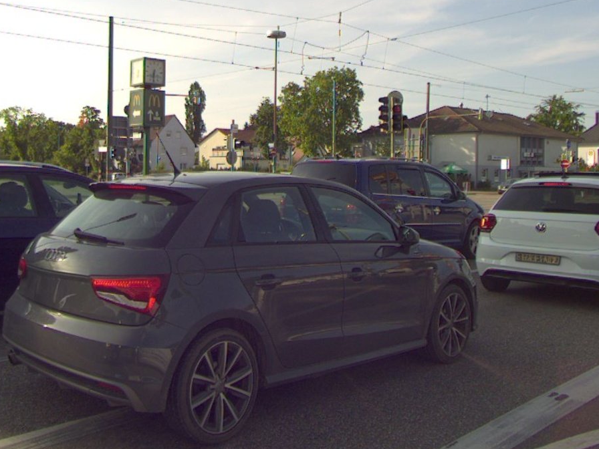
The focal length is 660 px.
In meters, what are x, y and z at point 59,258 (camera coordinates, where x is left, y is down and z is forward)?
(1.32, 0.19, 3.49)

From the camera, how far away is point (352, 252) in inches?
176

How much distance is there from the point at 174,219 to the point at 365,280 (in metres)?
1.52

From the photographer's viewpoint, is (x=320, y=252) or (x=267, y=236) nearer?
(x=267, y=236)

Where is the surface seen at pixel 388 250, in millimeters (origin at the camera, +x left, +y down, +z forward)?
(-595, 170, 4835)

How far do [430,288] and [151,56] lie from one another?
20968 millimetres

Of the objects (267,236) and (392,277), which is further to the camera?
(392,277)

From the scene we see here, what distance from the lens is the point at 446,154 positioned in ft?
270

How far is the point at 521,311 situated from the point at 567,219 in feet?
3.80

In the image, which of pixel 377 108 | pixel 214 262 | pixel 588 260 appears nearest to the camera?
pixel 214 262

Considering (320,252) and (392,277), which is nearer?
(320,252)

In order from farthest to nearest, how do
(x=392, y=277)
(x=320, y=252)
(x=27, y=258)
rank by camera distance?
(x=392, y=277), (x=320, y=252), (x=27, y=258)

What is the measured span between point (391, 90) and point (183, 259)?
19.1m

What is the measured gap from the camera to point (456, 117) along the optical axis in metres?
82.0

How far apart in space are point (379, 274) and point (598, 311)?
3859 mm

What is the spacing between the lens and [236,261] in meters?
3.64

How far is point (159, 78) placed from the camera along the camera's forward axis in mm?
24259

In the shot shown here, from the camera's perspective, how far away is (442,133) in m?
82.3

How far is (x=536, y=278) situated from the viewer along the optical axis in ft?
30.3

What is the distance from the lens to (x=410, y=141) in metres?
59.8

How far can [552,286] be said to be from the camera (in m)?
8.64

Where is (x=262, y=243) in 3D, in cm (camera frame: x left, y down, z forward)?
(22, 10, 386)

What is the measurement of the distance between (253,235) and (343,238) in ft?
2.45
